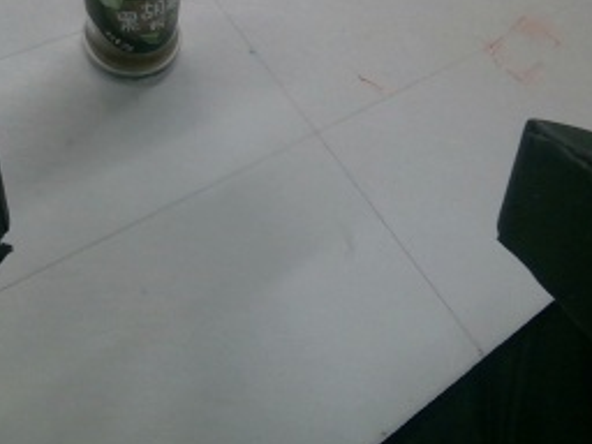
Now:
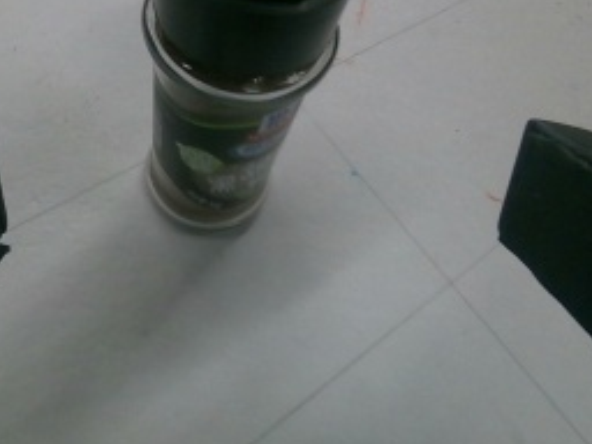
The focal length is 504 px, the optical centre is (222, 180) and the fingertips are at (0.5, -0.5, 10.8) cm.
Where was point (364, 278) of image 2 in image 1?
[247, 122]
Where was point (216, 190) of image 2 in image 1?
[125, 29]
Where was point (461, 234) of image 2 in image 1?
[331, 101]
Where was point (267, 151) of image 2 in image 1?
out of view
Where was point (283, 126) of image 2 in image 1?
out of view
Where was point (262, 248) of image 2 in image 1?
[169, 95]
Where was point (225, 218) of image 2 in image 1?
[140, 68]
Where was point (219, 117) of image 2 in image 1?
out of view
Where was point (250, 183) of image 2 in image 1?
[152, 25]
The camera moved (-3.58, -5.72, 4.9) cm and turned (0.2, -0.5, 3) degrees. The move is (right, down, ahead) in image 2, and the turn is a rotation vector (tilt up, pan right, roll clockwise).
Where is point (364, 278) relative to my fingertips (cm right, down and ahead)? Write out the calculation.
In image 1: (247, 122)
Lens distortion: small
Corrected for the turn = (247, 122) rotated by (-0.2, 0.5, -3) degrees = (248, 122)
Disparity in y = 122 − 278 = -156 px
Pixels from centre = 122 − 180 = -58 px
Depth = (focal length × move down − pixels from centre × move ahead) / disparity = (504 × (-5.72) − (-58) × 4.9) / (-156) = (-2882.88 − (-284.2)) / (-156) = -2598.68 / (-156) = 16.7 cm
Right of the camera = (x − centre x) × depth / focal length = (364 − 222) × 16.7 / 504 = 4.7 cm
Down from the camera = (y − centre y) × depth / focal length = (278 − 180) × 16.7 / 504 = 3.2 cm
Offset = (right, down, depth) − fingertips = (4.7, 3.2, 16.7) − (0.5, -0.5, 10.8) = (4.2, 3.7, 5.9) cm
Between the fingers? no
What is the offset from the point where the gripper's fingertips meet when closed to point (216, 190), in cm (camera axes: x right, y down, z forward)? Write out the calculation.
In image 1: (125, 29)
Lens distortion: small
Corrected for the turn = (125, 29) rotated by (-0.2, 0.5, -3) degrees = (122, 36)
Disparity in y = 36 − 190 = -154 px
Pixels from centre = 36 − 180 = -144 px
Depth = (focal length × move down − pixels from centre × move ahead) / disparity = (504 × (-5.72) − (-144) × 4.9) / (-154) = (-2882.88 − (-705.6)) / (-154) = -2177.28 / (-154) = 14.1 cm
Right of the camera = (x − centre x) × depth / focal length = (216 − 222) × 14.1 / 504 = -0.2 cm
Down from the camera = (y − centre y) × depth / focal length = (190 − 180) × 14.1 / 504 = 0.3 cm
Offset = (right, down, depth) − fingertips = (-0.2, 0.3, 14.1) − (0.5, -0.5, 10.8) = (-0.7, 0.8, 3.3) cm
Between the fingers? no
